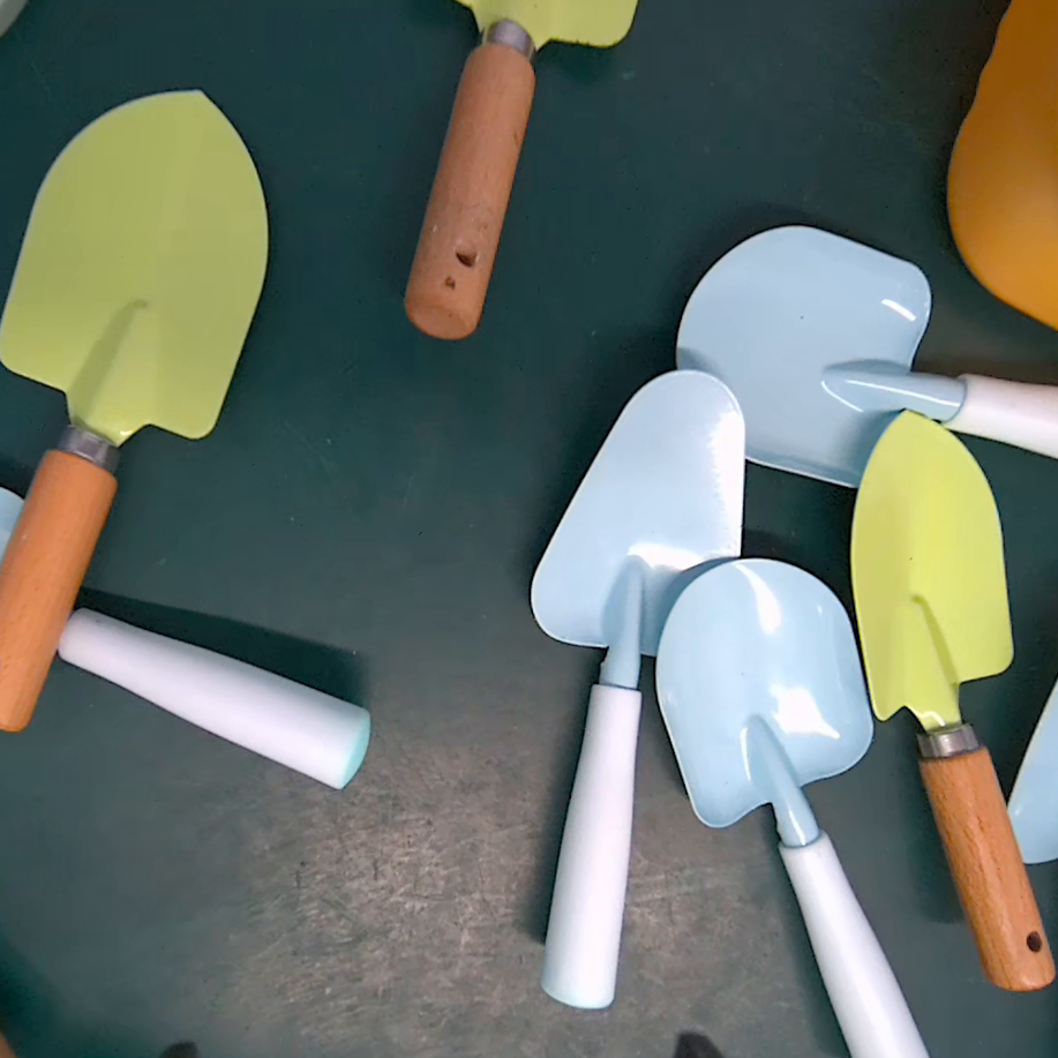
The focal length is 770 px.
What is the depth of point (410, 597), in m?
0.268
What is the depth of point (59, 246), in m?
0.240
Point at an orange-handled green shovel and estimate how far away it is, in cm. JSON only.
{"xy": [140, 271], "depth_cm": 24.3}
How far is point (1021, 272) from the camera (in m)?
0.236
